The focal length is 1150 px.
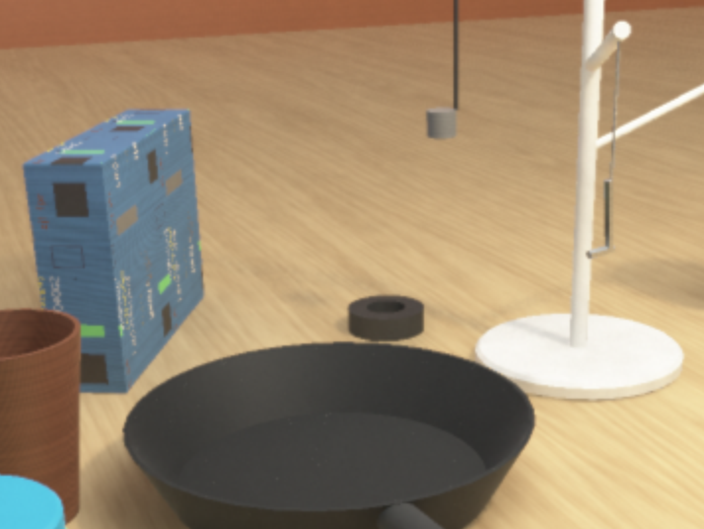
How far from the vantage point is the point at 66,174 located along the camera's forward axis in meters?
0.780

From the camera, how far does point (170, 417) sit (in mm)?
710

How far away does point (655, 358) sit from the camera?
822 millimetres

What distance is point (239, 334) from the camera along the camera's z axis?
0.938 meters

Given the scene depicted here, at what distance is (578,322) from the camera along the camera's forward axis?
0.840 meters

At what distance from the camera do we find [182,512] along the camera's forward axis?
60.9cm

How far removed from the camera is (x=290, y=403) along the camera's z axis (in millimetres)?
768
